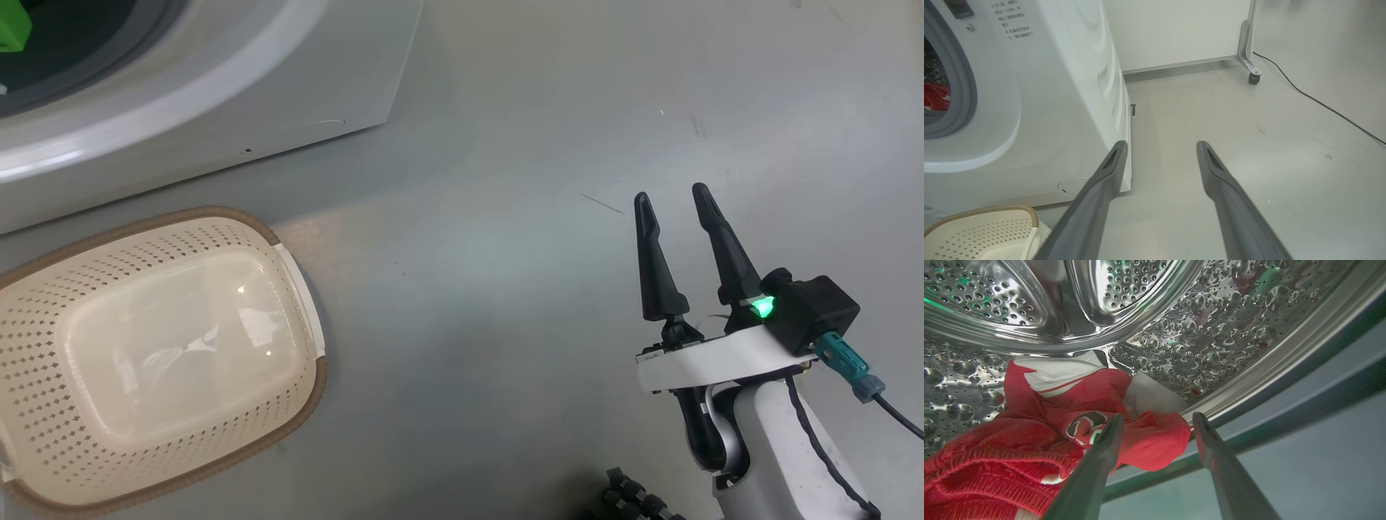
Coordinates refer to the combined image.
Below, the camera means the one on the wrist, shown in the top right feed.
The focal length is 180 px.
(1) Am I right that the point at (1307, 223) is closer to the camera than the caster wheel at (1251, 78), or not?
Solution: yes
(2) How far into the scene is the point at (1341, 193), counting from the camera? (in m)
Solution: 0.407
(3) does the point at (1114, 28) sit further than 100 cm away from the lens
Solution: no
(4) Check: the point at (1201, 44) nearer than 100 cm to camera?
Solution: yes
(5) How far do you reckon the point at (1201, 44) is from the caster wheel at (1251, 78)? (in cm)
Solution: 26.8
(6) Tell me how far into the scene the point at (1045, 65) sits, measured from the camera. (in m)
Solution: 0.217
